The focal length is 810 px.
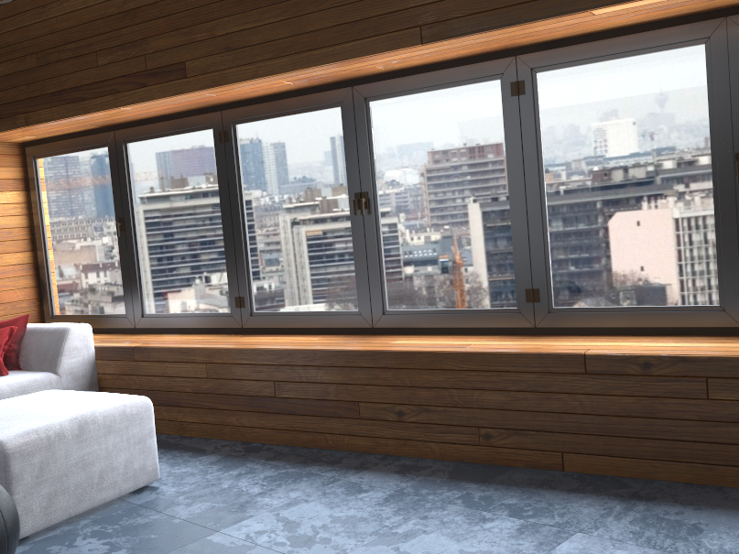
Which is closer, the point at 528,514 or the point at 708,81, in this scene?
the point at 528,514

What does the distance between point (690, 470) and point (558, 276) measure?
3.67ft

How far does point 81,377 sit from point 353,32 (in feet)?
8.85

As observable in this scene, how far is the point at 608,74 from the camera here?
12.3ft

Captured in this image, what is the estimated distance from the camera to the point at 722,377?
3.19m

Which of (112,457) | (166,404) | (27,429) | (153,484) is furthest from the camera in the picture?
(166,404)

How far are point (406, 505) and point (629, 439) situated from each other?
38.7 inches

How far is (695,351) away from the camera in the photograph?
3314mm

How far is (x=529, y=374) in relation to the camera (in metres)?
3.62

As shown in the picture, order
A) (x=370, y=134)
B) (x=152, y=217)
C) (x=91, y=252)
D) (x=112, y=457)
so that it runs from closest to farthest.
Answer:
(x=112, y=457)
(x=370, y=134)
(x=152, y=217)
(x=91, y=252)

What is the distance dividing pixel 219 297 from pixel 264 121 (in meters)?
1.16

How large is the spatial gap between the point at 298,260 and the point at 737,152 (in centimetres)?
246

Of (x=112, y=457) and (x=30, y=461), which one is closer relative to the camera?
(x=30, y=461)

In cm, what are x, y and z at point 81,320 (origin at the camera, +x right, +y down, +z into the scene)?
(-207, 32, 587)

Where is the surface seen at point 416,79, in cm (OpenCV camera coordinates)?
(25, -104, 426)

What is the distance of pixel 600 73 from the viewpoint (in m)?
3.77

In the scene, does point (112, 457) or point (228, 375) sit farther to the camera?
point (228, 375)

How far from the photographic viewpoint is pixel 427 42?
3.71 m

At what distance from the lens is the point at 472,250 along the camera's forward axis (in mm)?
4214

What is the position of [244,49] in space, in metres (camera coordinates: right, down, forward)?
(-0.66, -1.19, 4.27)

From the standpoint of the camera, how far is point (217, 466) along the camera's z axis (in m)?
4.13

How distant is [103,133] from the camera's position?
5.55 m

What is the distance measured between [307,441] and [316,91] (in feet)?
6.40
